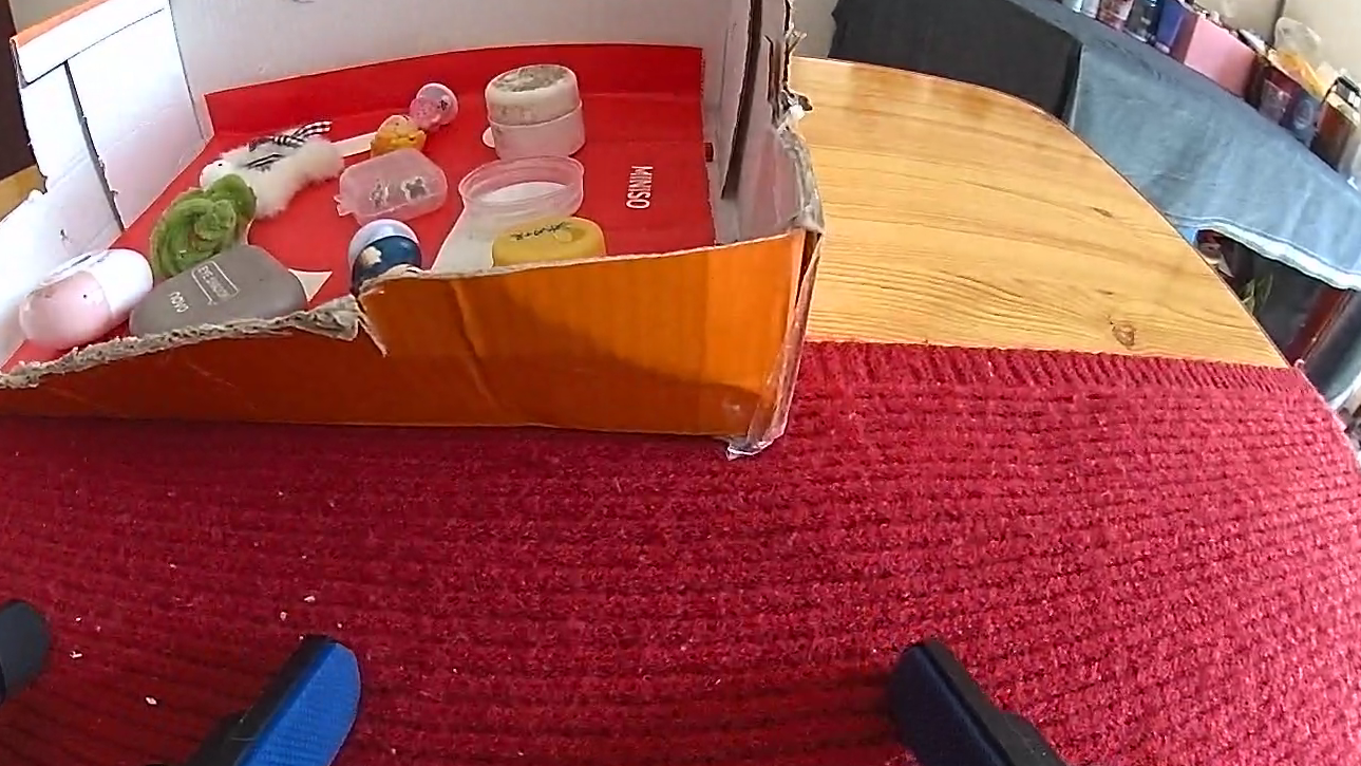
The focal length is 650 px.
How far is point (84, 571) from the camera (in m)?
0.12
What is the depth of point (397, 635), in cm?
11.4
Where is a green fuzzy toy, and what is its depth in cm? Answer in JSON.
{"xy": [201, 223], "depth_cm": 17.1}
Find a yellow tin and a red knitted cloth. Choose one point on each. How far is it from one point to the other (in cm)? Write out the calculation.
Yellow tin: pixel (547, 240), depth ≈ 15.8 cm
Red knitted cloth: pixel (733, 586), depth ≈ 12.1 cm
Difference across the image ≈ 8.9 cm
Depth difference = 15.8 - 12.1 = 3.7 cm
Straight-line distance = √(difference across the image² + depth difference²) = √(8.9² + 3.7²) = 9.6 cm
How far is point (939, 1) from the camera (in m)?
0.67
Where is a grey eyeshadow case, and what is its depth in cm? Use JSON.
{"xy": [221, 292], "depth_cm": 14.4}
